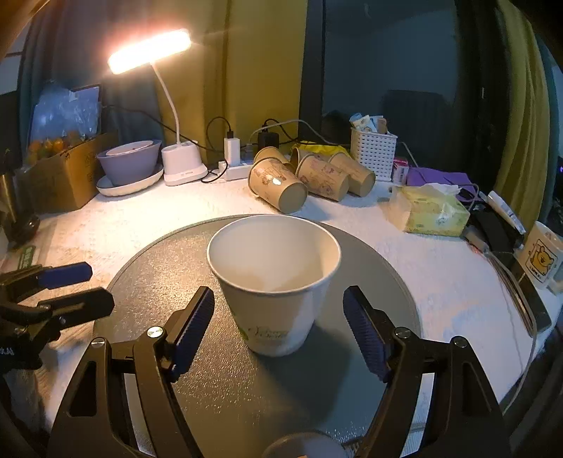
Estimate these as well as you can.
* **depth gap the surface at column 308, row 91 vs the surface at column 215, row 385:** 0.356m.
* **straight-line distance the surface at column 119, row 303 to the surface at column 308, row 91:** 0.577m.
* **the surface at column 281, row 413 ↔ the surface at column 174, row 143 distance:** 0.546m.
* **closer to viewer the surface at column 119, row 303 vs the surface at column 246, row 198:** The surface at column 119, row 303.
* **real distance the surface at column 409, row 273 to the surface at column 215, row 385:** 0.226m.
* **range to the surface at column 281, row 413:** 0.102m.
